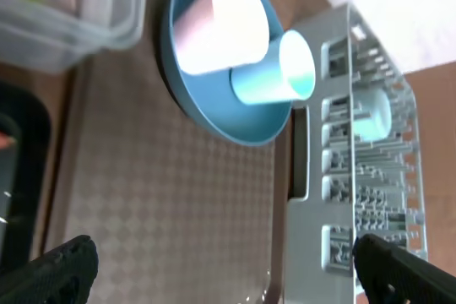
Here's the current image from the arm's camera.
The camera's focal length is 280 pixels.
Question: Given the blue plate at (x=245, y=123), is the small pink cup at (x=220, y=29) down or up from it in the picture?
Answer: up

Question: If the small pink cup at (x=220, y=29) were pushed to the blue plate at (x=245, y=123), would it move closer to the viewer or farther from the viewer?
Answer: farther

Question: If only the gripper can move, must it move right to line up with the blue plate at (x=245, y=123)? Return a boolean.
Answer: true

